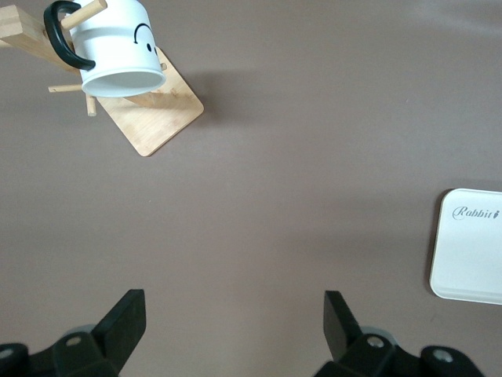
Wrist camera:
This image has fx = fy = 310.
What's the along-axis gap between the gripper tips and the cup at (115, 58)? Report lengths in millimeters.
About 160 mm.
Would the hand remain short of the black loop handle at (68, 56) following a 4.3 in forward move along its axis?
Yes.
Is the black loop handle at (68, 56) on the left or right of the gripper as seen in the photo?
Left.
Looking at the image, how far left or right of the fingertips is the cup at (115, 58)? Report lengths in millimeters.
131 mm to the left.
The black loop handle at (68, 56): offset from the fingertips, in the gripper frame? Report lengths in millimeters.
168 mm to the left, 180 mm up and 142 mm forward.
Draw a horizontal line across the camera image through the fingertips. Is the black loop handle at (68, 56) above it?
Yes.
